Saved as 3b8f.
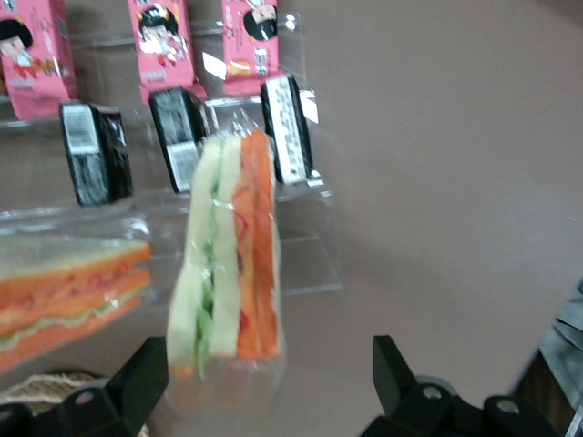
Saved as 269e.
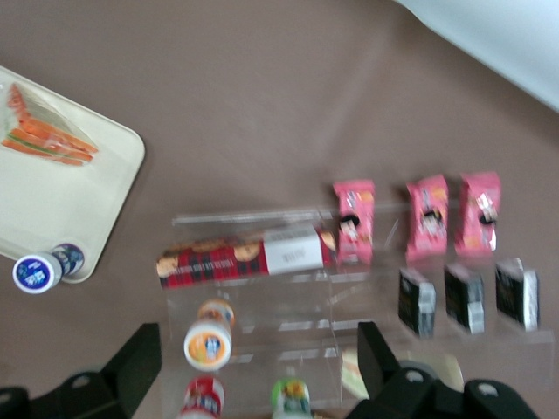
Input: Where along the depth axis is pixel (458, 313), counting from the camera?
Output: 45 cm
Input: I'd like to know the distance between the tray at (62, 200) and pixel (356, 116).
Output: 49 cm
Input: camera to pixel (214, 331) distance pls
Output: 39 cm
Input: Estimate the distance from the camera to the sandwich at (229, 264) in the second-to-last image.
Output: 18 cm
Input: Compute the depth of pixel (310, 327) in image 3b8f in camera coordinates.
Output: 43 cm
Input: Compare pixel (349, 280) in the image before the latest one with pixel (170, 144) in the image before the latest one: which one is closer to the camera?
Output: Pixel (170, 144) in the image before the latest one
